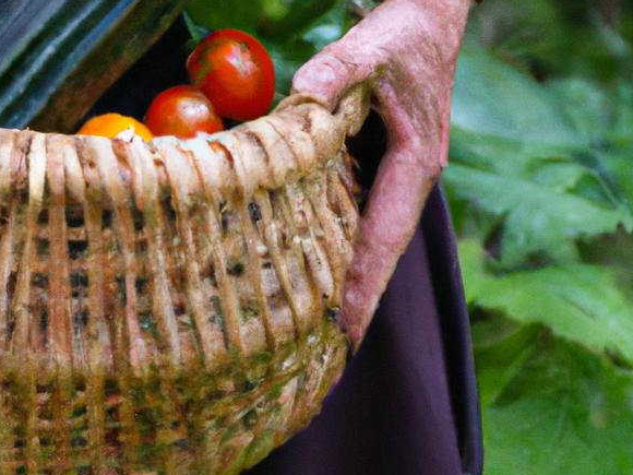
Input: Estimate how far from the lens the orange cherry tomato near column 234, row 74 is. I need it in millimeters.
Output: It's roughly 972 mm from the lens.
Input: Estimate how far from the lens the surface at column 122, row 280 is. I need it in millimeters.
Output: It's roughly 851 mm from the lens.
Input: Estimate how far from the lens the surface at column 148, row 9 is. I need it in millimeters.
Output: It's roughly 970 mm from the lens.
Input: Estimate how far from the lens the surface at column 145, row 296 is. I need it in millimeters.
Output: It's roughly 853 mm from the lens.
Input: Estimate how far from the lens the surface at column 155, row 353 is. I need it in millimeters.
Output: It's roughly 852 mm from the lens.
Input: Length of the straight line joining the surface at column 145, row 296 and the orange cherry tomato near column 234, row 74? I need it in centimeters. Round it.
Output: Roughly 16 cm.
